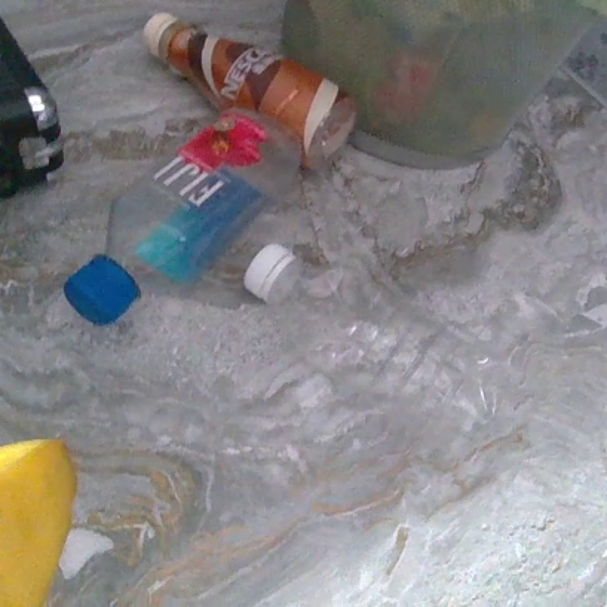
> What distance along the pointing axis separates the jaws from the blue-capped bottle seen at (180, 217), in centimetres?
About 21.4 centimetres
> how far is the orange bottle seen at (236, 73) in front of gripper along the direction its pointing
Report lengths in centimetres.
About 32.4 centimetres
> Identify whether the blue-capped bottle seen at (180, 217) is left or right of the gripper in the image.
Left
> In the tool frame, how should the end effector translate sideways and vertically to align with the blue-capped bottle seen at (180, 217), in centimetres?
Left 9.5 centimetres, down 4.4 centimetres
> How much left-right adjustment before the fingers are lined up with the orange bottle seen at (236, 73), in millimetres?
Left 82 millimetres
